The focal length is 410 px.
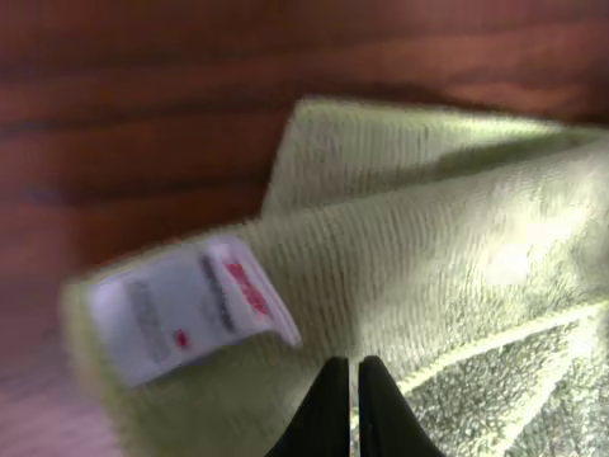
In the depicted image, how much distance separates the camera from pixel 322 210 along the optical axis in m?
0.096

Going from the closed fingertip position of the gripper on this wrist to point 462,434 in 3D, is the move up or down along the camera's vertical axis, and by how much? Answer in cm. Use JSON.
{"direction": "down", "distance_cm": 2.4}

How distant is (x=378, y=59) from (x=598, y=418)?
0.135 metres

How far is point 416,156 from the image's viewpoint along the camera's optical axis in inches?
4.26

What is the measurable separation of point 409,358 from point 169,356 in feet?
0.188

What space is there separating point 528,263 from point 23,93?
131 mm

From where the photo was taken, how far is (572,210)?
0.111 metres

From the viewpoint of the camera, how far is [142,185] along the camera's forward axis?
103 millimetres

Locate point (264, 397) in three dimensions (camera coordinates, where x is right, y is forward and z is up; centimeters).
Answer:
(-0.9, 9.2, -3.7)

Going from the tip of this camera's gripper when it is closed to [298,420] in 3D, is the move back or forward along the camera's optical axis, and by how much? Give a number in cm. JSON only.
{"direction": "back", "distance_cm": 2.9}

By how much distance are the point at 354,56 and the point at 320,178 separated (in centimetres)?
3.6

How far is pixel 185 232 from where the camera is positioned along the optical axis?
107 mm

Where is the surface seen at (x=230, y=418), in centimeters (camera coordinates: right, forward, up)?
(-1.6, 9.0, -4.1)

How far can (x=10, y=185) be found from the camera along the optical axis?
97 millimetres

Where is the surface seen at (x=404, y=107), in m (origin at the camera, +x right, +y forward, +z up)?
(0.029, 0.117, 0.035)

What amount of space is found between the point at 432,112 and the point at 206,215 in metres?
0.066

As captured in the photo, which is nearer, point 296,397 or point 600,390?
point 296,397

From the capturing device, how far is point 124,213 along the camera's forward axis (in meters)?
0.103

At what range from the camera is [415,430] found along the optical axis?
0.192 feet

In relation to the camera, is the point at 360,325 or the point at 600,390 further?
the point at 600,390

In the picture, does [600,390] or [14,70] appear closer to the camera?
[14,70]

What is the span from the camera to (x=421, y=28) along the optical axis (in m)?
0.115

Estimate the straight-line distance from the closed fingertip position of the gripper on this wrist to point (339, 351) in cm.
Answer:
0.6

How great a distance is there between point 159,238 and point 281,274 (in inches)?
1.35

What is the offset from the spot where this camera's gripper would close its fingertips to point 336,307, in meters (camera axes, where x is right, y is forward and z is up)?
(-0.001, 0.000, 0.016)
